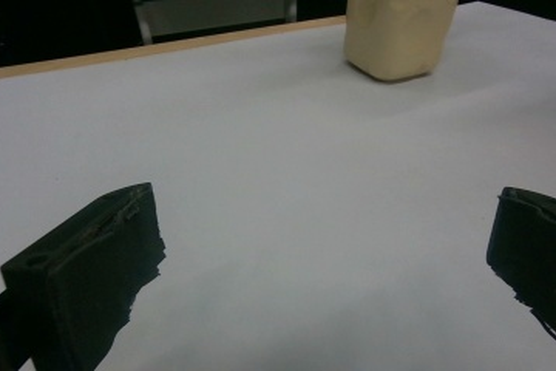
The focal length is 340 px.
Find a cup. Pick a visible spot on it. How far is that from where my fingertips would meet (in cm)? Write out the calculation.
Where the fingertips would meet: at (320, 208), depth ≈ 11.4 cm
Cup: at (399, 36), depth ≈ 30.3 cm
Forward = object depth - fingertip depth = 30.3 - 11.4 = 18.9 cm
Right of the fingertips ≈ 8.8 cm
Down from the fingertips ≈ -14.3 cm
Distance = sqrt(forward^2 + right^2 + down^2) = sqrt(18.9^2 + 8.8^2 + (-14.3)^2) = 25.3 cm
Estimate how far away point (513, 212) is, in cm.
8.0
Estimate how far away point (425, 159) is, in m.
0.24
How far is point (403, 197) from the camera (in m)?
0.21
